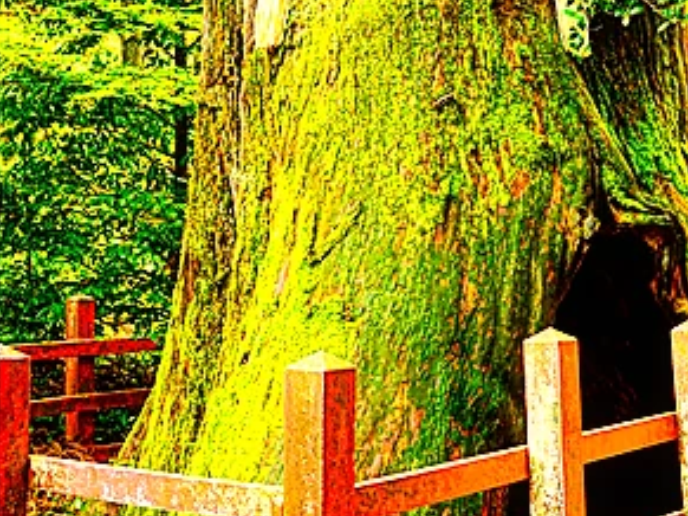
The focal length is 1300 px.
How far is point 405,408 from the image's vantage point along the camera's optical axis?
4.44 meters

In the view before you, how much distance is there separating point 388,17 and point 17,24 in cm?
453

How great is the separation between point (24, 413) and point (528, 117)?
2253 mm

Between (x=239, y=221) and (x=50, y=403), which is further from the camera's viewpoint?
(x=50, y=403)

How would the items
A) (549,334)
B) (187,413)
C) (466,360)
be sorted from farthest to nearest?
(187,413) → (466,360) → (549,334)

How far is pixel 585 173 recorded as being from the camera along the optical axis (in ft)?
16.3

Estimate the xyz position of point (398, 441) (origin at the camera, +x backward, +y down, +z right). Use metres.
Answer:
(-4.40, 0.61, 0.19)

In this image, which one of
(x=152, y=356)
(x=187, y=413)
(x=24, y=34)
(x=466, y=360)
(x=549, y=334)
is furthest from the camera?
(x=152, y=356)

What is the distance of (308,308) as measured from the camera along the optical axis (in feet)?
15.4

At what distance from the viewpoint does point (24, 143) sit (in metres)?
9.27

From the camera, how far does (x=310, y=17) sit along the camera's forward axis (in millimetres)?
5130

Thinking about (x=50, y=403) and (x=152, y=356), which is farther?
(x=152, y=356)

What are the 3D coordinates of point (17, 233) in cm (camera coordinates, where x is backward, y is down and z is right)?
(-933, -18, -222)

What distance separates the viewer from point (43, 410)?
24.1ft

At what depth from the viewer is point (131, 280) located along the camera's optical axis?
949 cm

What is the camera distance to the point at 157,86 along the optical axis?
8497 millimetres

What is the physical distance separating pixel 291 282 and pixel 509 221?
828mm

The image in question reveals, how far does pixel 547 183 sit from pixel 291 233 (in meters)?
0.98

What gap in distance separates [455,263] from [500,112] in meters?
0.68

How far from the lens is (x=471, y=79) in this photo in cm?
501

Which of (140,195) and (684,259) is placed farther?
(140,195)

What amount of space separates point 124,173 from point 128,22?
108 cm

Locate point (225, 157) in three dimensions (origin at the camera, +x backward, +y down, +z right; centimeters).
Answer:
(-555, -42, -49)
